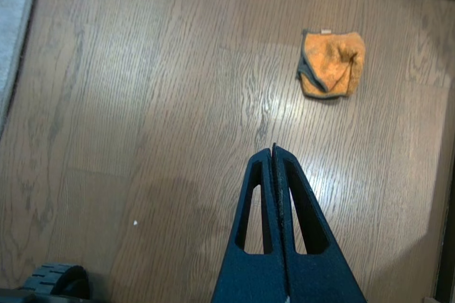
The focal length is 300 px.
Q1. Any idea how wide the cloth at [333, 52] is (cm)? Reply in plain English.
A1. 12.5 cm wide.

